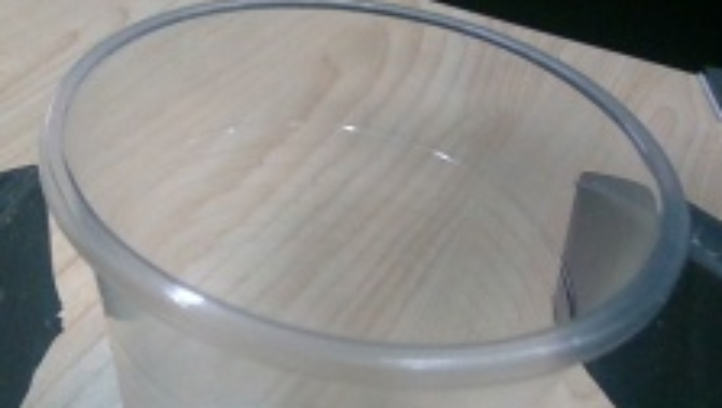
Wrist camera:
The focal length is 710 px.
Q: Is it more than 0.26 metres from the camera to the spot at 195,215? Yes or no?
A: no
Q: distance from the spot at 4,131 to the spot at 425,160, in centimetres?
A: 16.8 centimetres
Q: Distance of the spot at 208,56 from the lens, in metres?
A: 0.099 metres
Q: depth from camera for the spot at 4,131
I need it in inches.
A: 8.8 inches
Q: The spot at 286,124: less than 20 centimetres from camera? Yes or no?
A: yes
